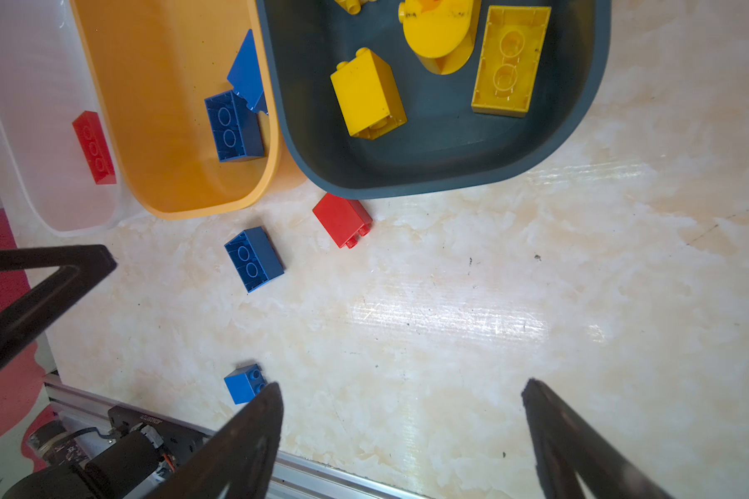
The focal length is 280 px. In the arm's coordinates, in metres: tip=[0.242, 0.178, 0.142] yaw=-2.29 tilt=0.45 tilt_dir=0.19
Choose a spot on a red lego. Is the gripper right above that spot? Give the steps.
Red lego: at (342, 215)
Where the gripper would land: (460, 275)
Offset right in the image ≈ -0.091 m
Offset up in the image ≈ 0.042 m
Image right, in the arm's axes = (cos(yaw), sin(yaw)) = (cos(-2.29), sin(-2.29)) = (-0.659, -0.752)
Image up, in the arm's axes = (-sin(yaw), cos(yaw)) = (0.752, -0.659)
Move = offset right × image right + offset up × image up = -0.091 × (-0.659, -0.752) + 0.042 × (0.752, -0.659) = (0.092, 0.041) m
Target = tip + move = (0.242, 0.178) + (0.092, 0.041) = (0.334, 0.219) m
Distance to move = √(0.092² + 0.041²) = 0.101 m
Lined up (within 0.02 m)? 0.101 ≥ 0.02, so no
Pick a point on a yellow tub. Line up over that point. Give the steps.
Yellow tub: at (162, 47)
Where the gripper would land: (460, 275)
Offset right in the image ≈ -0.268 m
Offset up in the image ≈ 0.177 m
Image right, in the arm's axes = (cos(yaw), sin(yaw)) = (cos(-2.29), sin(-2.29)) = (-0.659, -0.752)
Image up, in the arm's axes = (-sin(yaw), cos(yaw)) = (0.752, -0.659)
Move = offset right × image right + offset up × image up = -0.268 × (-0.659, -0.752) + 0.177 × (0.752, -0.659) = (0.310, 0.085) m
Target = tip + move = (0.242, 0.178) + (0.310, 0.085) = (0.552, 0.263) m
Distance to move = √(0.310² + 0.085²) = 0.321 m
Lined up before moving (within 0.02 m)? 0.321 ≥ 0.02, so no
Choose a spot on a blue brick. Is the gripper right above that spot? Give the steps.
Blue brick: at (251, 252)
Where the gripper would land: (460, 275)
Offset right in the image ≈ -0.189 m
Offset up in the image ≈ 0.008 m
Image right, in the arm's axes = (cos(yaw), sin(yaw)) = (cos(-2.29), sin(-2.29)) = (-0.659, -0.752)
Image up, in the arm's axes = (-sin(yaw), cos(yaw)) = (0.752, -0.659)
Move = offset right × image right + offset up × image up = -0.189 × (-0.659, -0.752) + 0.008 × (0.752, -0.659) = (0.131, 0.137) m
Target = tip + move = (0.242, 0.178) + (0.131, 0.137) = (0.373, 0.315) m
Distance to move = √(0.131² + 0.137²) = 0.190 m
Lined up (within 0.02 m)? 0.190 ≥ 0.02, so no
